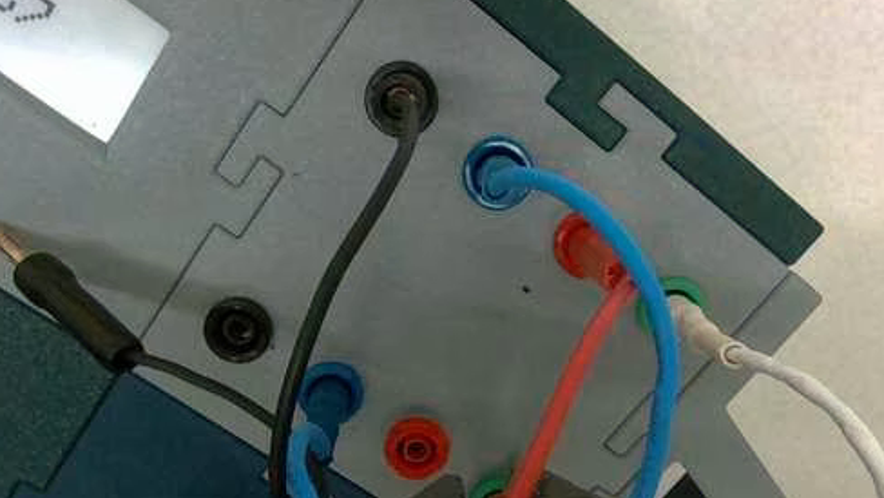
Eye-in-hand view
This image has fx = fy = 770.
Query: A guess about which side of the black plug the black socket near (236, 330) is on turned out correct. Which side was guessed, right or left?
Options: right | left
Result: right
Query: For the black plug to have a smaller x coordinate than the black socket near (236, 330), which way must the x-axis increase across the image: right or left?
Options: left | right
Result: right
